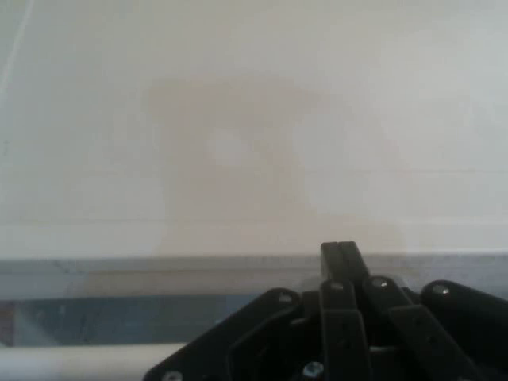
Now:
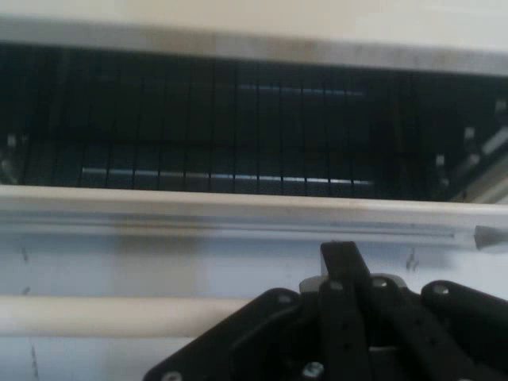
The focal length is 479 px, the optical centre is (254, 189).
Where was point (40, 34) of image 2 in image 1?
[115, 267]
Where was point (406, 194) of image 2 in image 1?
hidden
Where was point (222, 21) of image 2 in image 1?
[252, 246]
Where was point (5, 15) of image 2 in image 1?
[90, 258]
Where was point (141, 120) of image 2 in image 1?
hidden
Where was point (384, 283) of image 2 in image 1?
on the gripper
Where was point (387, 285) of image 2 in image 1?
on the gripper
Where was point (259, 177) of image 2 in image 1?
hidden
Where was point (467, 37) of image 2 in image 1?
[443, 244]
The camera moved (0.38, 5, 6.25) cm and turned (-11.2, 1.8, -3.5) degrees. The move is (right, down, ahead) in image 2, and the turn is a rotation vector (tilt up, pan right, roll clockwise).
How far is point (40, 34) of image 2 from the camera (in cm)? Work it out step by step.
Same point in image 1: (115, 267)
Lens distortion: small
Without the rotation = (115, 267) rotated by (11.2, -1.8, 3.5) degrees = (98, 164)
Parallax in y = 164 - 34 = 130 px
Pixels from centre = 164 - 189 = -25 px
Depth = (focal length · move down - pixels from centre · move ahead) / parallax = (479 · 5 - (-25) · 6.25) / 130 = (2395 - (-156.25)) / 130 = 2551.25 / 130 = 19.6 cm
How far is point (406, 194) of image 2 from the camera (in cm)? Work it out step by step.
Same point in image 1: hidden, so can't triangulate
Estimated depth ≈ 50.0 cm
